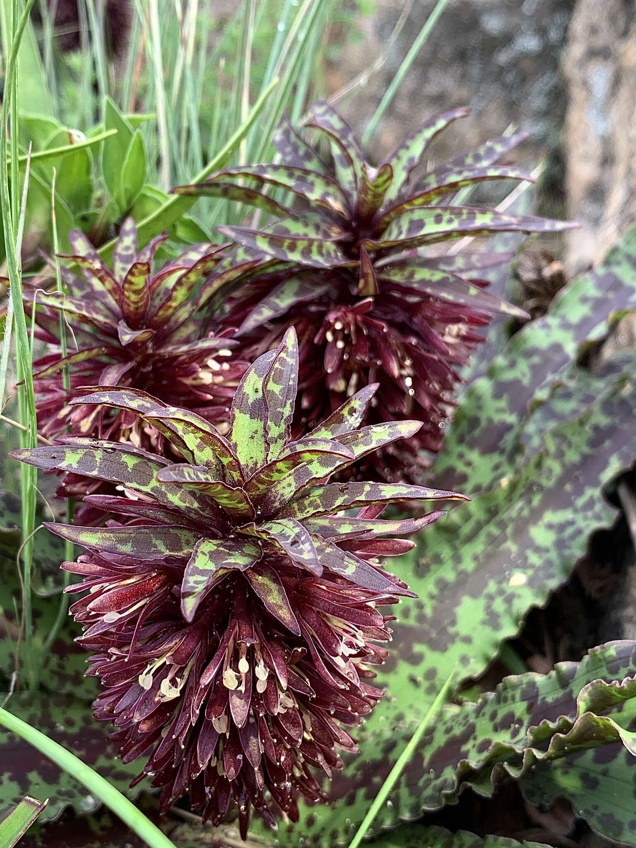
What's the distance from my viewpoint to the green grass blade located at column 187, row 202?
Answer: Maybe 25 centimetres.
